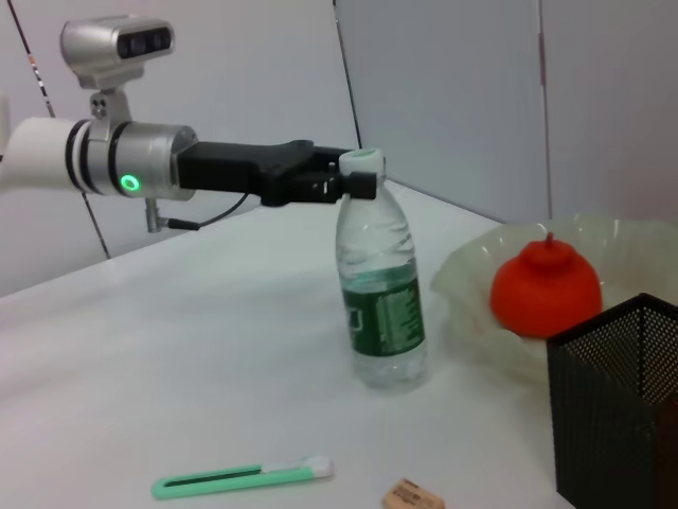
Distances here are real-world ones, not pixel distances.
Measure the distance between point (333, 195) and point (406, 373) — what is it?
0.150 m

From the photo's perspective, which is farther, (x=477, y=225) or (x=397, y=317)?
(x=477, y=225)

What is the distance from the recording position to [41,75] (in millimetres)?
778

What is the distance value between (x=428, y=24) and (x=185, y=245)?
41.9 cm

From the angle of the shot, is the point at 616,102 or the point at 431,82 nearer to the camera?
the point at 616,102

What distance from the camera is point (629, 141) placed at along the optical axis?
1.790 feet

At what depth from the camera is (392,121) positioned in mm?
887

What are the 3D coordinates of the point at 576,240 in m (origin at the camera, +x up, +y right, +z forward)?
(0.014, 0.210, 0.589)

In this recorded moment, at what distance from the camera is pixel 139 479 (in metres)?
0.466

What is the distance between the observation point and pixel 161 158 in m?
0.450

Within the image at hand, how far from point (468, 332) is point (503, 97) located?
29.3cm

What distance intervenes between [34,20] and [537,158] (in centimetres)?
59.1

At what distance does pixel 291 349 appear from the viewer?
23.03 inches

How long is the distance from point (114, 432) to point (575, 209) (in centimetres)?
46.7

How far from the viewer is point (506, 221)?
0.739 metres

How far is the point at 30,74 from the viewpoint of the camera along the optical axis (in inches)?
30.39

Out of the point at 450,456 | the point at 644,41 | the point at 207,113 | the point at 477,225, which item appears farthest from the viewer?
the point at 207,113

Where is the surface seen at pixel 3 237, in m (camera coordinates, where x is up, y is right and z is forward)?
(0.024, -0.434, 0.821)

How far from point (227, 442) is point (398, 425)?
13.0 cm

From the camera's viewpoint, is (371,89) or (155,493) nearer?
(155,493)

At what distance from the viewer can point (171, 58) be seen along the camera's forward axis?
0.832 meters

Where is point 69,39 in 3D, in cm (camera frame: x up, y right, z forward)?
(13.9, -17.7, 41.5)

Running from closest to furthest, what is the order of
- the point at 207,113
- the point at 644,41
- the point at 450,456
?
the point at 450,456 → the point at 644,41 → the point at 207,113
